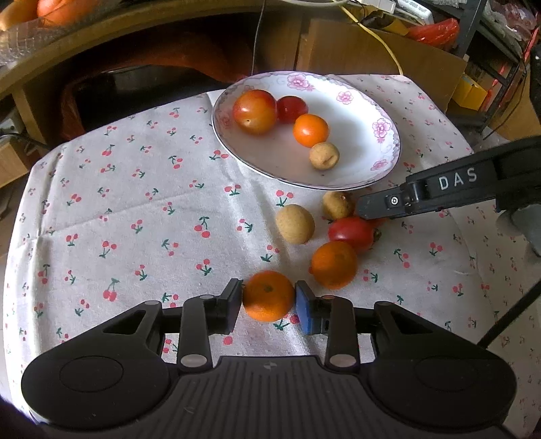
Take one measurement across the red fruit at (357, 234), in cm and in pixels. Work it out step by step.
Actual size ≈ 3.5 cm
Edges: (328, 228), (374, 239)
Size in pixels = sqrt((374 - 328)^2 + (239 - 228)^2) = 47 px
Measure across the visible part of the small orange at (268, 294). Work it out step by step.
Actual size ≈ 3.0 cm
Edges: (268, 270), (268, 322)
Size in pixels = 322 - 270 = 52 px
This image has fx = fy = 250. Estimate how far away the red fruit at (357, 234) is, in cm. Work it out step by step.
Distance from the camera = focal length * actual size / size in pixels = 250 * 3.5 / 47 = 18.6 cm
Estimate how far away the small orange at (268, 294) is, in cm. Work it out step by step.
Distance from the camera = focal length * actual size / size in pixels = 250 * 3.0 / 52 = 14.4 cm
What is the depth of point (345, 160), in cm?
22.2
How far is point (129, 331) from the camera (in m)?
0.08
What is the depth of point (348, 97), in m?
0.25
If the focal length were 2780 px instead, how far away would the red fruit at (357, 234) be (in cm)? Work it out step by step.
Distance from the camera = focal length * actual size / size in pixels = 2780 * 3.5 / 47 = 207.0 cm
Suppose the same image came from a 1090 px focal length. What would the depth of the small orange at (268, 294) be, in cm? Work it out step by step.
Distance from the camera = focal length * actual size / size in pixels = 1090 * 3.0 / 52 = 62.9 cm
